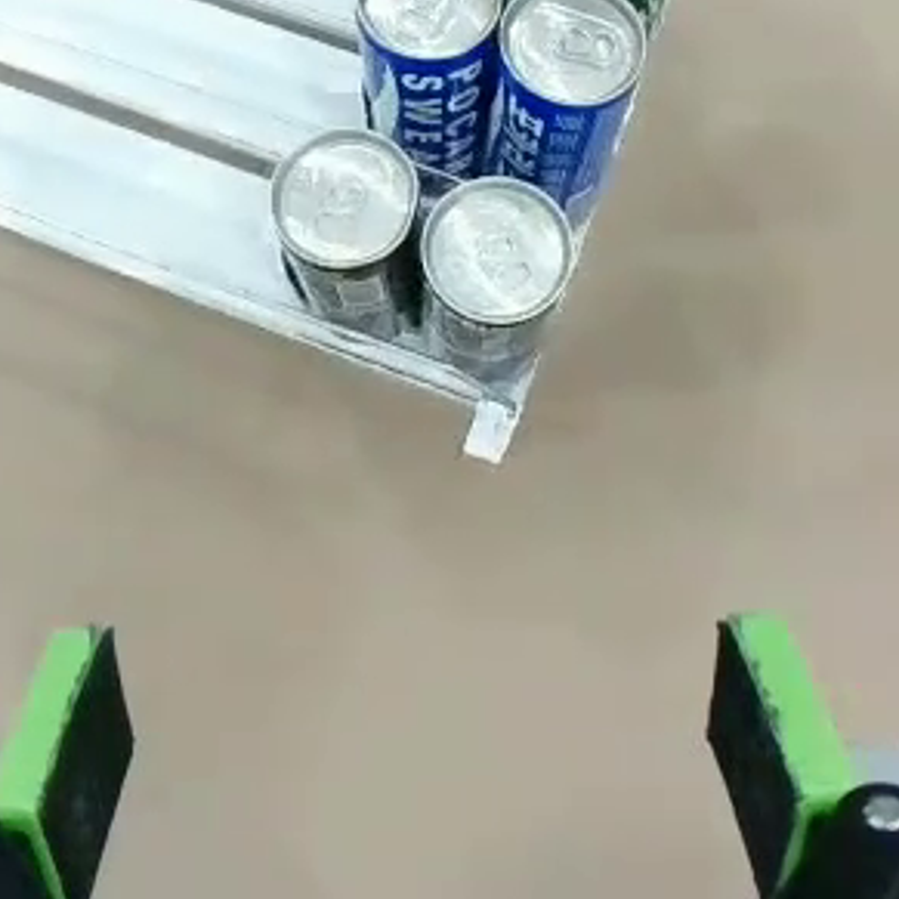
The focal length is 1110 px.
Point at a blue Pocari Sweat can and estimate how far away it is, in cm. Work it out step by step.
Position in the image: (427, 7)
Endpoints: (363, 53), (499, 59)
Size in the image = √((499 - 363)² + (59 - 53)²) = 136 px
True size ≈ 4.8 cm
Distance = focal length × true size / size in the image = 1110 × 4.8 / 136 = 39.2 cm
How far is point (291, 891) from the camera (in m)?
0.43
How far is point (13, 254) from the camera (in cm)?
50.6
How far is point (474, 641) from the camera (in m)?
0.46
